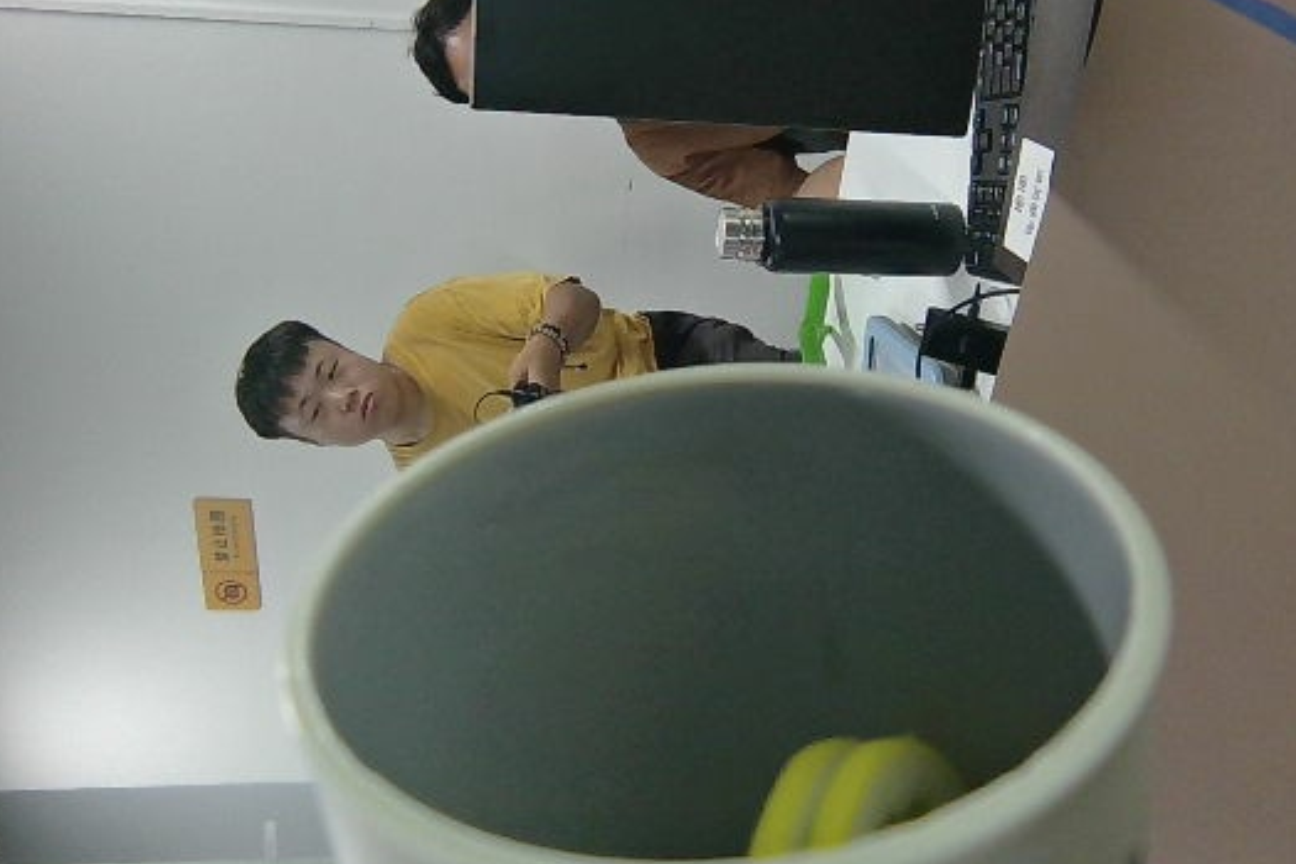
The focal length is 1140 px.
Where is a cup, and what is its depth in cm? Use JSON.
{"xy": [569, 645], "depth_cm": 15.5}
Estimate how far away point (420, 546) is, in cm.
14.0
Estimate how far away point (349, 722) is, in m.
0.130
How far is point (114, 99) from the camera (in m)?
2.505
